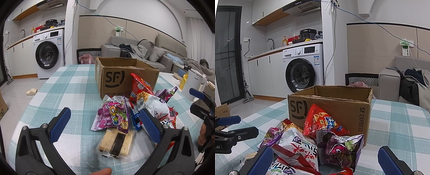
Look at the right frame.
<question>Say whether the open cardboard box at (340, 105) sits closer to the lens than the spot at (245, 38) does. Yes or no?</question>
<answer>yes</answer>
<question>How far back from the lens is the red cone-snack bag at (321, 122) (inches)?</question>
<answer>9.2</answer>
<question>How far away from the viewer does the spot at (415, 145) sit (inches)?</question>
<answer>9.0</answer>
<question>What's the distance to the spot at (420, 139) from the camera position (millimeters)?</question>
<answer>247</answer>
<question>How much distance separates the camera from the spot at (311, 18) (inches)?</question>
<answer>83.9</answer>
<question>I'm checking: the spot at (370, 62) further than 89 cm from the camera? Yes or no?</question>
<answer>yes</answer>
